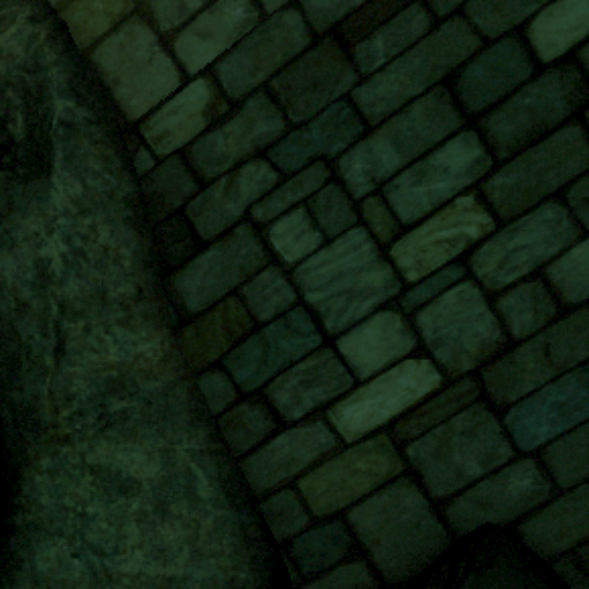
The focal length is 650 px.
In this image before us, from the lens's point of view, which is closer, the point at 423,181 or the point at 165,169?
the point at 423,181

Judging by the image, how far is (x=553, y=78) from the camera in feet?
17.8

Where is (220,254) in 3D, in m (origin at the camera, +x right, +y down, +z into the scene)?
(-0.65, -0.32, 6.09)

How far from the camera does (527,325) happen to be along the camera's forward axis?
17.6 feet

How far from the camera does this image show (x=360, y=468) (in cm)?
564

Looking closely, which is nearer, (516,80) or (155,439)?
(516,80)

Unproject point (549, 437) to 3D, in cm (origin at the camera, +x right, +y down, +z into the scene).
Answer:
(218, 123, 525)

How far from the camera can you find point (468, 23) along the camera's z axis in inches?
222

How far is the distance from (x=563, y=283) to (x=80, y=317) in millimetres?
4258

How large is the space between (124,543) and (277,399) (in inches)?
75.0

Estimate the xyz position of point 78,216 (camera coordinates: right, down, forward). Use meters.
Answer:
(-1.92, -0.66, 6.20)

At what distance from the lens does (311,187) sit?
232 inches

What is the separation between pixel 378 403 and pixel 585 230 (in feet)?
7.41

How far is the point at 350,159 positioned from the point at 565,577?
4.07 meters

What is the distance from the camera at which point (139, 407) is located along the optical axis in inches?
237

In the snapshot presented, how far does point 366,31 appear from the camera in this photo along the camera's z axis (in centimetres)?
585

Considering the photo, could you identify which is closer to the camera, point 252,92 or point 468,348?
point 468,348

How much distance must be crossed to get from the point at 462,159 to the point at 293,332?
6.81 feet

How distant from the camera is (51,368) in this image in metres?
6.05

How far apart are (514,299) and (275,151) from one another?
2.47 m

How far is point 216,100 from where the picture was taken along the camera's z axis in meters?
6.17
